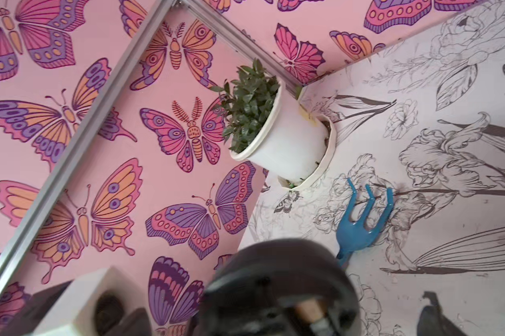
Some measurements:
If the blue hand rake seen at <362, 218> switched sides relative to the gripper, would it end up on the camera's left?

yes

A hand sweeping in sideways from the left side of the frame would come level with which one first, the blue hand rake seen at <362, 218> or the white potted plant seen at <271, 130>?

the white potted plant

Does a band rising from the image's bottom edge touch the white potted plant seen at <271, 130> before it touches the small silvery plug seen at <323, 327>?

no

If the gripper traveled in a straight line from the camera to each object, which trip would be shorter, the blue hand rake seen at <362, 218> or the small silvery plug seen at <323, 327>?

the small silvery plug

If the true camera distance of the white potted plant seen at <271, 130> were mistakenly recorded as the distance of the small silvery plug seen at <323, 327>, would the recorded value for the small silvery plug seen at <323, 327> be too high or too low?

too high

